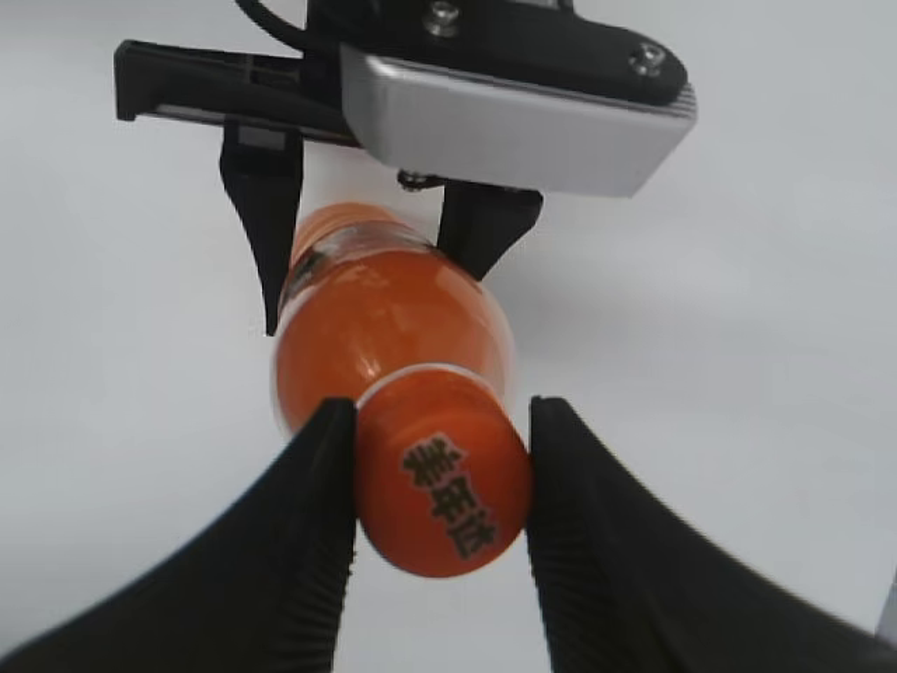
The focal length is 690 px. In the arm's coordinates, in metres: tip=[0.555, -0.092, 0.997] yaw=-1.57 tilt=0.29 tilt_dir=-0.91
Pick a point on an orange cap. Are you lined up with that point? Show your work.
Orange cap: at (442, 491)
Where the gripper would land: (444, 455)
Error right in the picture ≈ -0.003 m
Error up in the picture ≈ -0.001 m
Picture right, in the arm's axes = (cos(yaw), sin(yaw)) = (cos(-1.57), sin(-1.57)) = (0.001, -1.000)
Picture up, in the arm's axes = (-sin(yaw), cos(yaw)) = (1.000, 0.001)
Move = error right × picture right + error up × picture up = -0.003 × (0.001, -1.000) + (-0.001) × (1.000, 0.001) = (-0.001, 0.003) m
Target = tip + move = (0.555, -0.092) + (-0.001, 0.003) = (0.554, -0.089) m
Length of the move = √((-0.001)² + 0.003²) = 0.003 m
Lined up (within 0.02 m)? 0.003 < 0.02, so yes
